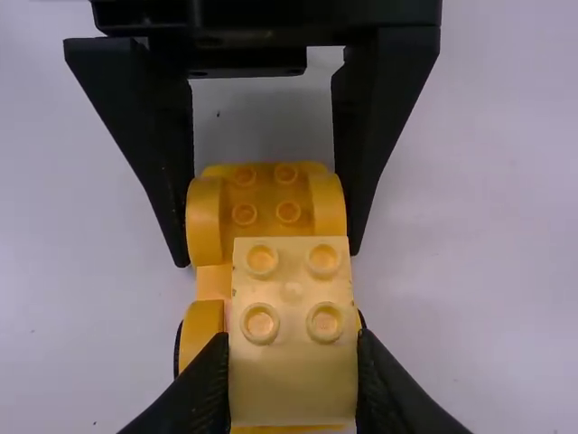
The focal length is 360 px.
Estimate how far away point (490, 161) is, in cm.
16.8
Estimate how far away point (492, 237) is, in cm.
15.3
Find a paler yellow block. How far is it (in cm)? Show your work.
Location: (293, 327)
Opposite edges: (228, 332), (357, 330)
Size in pixels = √((357 - 228)² + (332 - 330)²) = 129 px
Actual size ≈ 3.2 cm
Distance from the camera = focal length · actual size / size in pixels = 360 · 3.2 / 129 = 8.9 cm
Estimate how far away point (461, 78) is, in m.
0.189
